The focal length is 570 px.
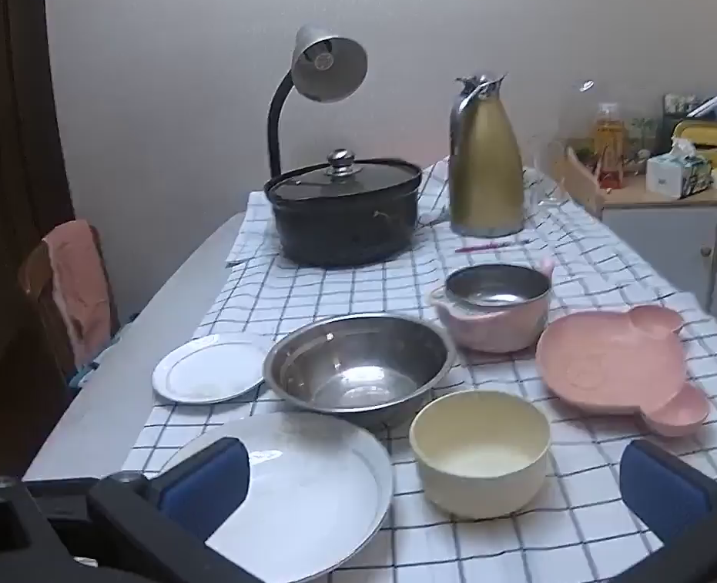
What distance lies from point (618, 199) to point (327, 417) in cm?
84.0

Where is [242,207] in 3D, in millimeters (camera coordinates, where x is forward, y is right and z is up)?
(1418, -294, 210)

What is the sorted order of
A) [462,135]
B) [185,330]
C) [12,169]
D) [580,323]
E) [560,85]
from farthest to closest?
1. [12,169]
2. [560,85]
3. [462,135]
4. [185,330]
5. [580,323]

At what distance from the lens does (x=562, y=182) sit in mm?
1161

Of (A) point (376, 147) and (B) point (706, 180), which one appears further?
(A) point (376, 147)

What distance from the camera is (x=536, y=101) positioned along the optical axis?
126.5 centimetres

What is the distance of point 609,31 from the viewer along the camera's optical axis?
121.0 cm

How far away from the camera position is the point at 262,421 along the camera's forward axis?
1.699ft

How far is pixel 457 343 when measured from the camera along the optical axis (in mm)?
665

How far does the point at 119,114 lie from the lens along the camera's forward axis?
1338 mm

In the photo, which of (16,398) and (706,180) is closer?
(706,180)

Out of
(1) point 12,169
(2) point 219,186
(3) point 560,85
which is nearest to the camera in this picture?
(3) point 560,85

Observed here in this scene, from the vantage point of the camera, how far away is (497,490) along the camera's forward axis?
0.382 meters

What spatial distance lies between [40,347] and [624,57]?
2.636 meters

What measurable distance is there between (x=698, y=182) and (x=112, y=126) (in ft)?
4.622

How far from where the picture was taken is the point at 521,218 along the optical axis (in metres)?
1.002

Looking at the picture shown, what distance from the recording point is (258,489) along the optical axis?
1.541 feet

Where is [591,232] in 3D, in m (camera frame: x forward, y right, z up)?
(0.965, 0.414, 0.108)

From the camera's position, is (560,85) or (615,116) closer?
(615,116)

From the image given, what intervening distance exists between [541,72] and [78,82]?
117.4 cm

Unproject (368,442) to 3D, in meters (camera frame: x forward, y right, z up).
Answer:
(0.470, 0.007, -0.126)

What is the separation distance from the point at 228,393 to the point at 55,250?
0.886 metres

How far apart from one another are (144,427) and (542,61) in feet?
3.870
